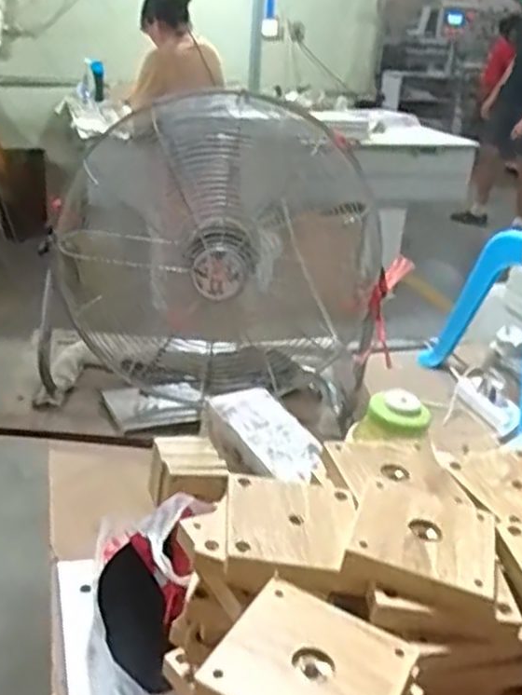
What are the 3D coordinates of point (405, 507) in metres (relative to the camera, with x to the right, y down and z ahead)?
(0.087, 0.097, 0.443)

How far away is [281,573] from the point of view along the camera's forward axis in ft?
1.312

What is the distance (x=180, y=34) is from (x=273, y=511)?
2.576 meters

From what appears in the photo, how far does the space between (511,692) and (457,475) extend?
146mm

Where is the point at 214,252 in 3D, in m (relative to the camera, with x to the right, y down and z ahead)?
(-0.066, -0.136, 1.032)

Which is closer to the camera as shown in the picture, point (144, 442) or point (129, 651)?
point (129, 651)

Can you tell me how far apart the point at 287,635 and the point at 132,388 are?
891mm

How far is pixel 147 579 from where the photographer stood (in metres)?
0.743

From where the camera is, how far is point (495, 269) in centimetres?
132.6

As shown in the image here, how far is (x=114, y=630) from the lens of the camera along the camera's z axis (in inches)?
28.46

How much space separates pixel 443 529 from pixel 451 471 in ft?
0.330

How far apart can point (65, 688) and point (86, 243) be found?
643 millimetres

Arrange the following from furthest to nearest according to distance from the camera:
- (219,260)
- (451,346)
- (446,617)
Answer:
1. (451,346)
2. (219,260)
3. (446,617)

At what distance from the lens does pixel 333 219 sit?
8.061 ft

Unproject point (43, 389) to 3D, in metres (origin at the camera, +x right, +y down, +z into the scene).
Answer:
(-0.355, 0.069, 1.181)

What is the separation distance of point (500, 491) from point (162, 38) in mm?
2523

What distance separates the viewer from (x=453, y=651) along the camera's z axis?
38.7cm

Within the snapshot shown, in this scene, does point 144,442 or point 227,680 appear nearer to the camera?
point 227,680

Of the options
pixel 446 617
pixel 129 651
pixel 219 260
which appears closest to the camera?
pixel 446 617

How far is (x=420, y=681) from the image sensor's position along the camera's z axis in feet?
1.235

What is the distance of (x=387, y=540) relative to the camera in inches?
16.14

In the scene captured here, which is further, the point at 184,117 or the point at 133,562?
the point at 184,117

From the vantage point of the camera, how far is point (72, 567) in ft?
2.763
